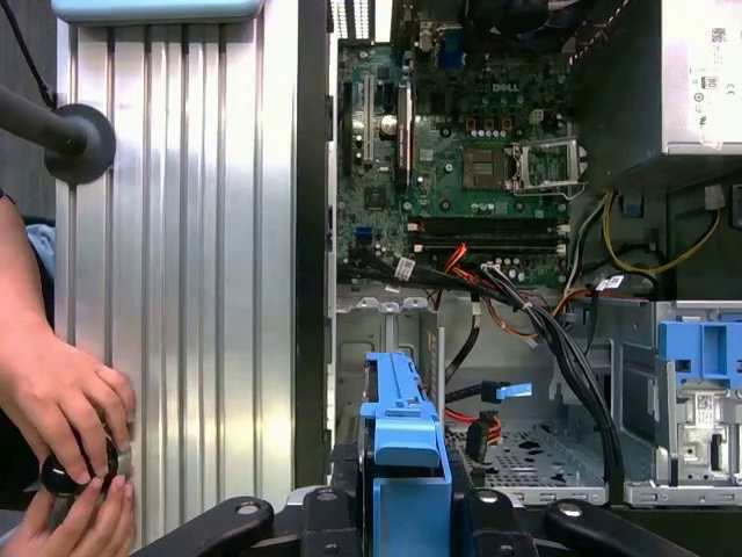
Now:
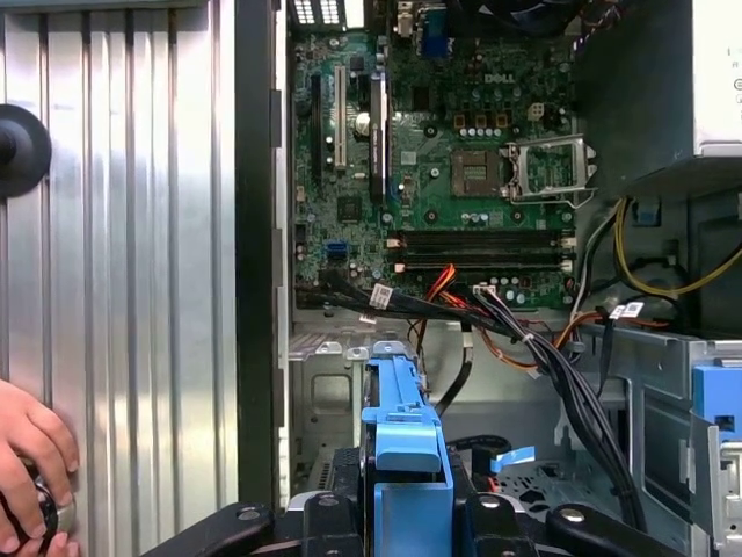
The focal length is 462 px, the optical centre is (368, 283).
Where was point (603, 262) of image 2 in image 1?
[593, 248]
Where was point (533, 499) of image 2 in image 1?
[530, 446]
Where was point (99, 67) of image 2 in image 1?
[158, 73]
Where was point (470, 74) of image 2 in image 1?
[480, 84]
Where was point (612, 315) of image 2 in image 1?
[598, 287]
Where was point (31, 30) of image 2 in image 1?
[101, 40]
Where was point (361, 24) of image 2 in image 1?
[387, 40]
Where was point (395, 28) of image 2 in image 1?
[417, 43]
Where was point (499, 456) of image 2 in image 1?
[503, 388]
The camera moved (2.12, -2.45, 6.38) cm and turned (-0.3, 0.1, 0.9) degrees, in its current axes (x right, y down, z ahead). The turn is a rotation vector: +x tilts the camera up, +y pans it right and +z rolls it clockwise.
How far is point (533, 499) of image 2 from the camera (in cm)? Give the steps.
Match in image 1: (530, 446)
Lens distortion: small
Corrected for the turn = (530, 446) rotated by (0.3, -0.1, -0.9) degrees = (531, 441)
Parallax in y = 441 - 499 = -58 px
Pixels from centre = 441 - 283 = 158 px
Depth = (focal length * move down - pixels from centre * move ahead) / parallax = (462 * (-2.45) - 158 * 6.38) / (-58) = (-1131.9 - 1008.04) / (-58) = -2139.94 / (-58) = 36.9 cm
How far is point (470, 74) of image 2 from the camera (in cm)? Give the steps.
Match in image 1: (480, 84)
Lens distortion: small
Corrected for the turn = (480, 84) rotated by (0.3, -0.1, -0.9) degrees = (476, 79)
Parallax in x = 476 - 470 = 6 px, too small to triangulate
Depth by eye: about 40.0 cm
